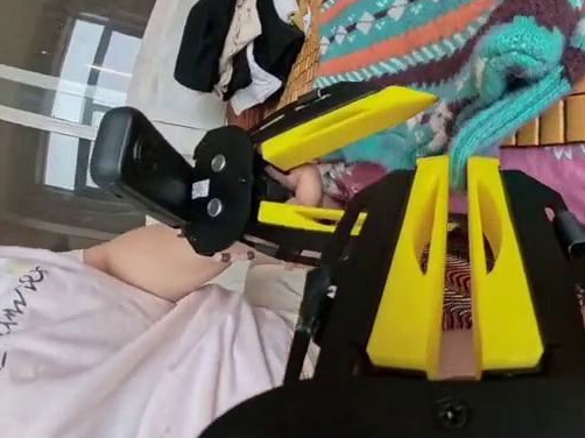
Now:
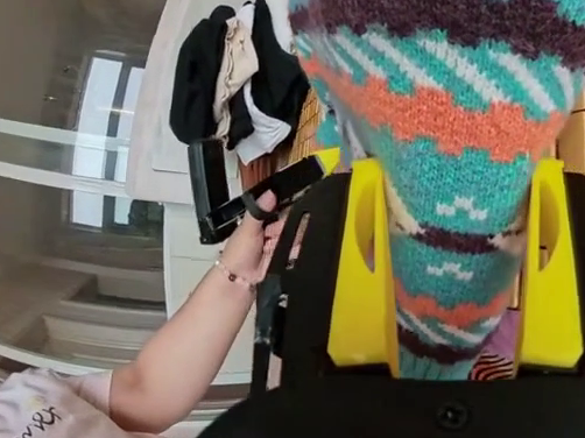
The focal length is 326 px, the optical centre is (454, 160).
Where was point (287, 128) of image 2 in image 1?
[278, 83]
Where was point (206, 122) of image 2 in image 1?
[212, 73]
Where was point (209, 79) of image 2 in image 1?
[220, 37]
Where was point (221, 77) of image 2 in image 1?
[230, 36]
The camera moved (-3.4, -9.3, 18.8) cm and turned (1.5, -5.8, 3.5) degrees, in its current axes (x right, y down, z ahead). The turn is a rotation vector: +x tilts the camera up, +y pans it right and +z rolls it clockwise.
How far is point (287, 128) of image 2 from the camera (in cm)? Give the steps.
In image 1: (278, 83)
Lens distortion: too large to triangulate
Depth by eye ≈ 70.2 cm
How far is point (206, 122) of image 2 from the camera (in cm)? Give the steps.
In image 1: (212, 73)
Lens distortion: too large to triangulate
Depth by eye ≈ 58.7 cm
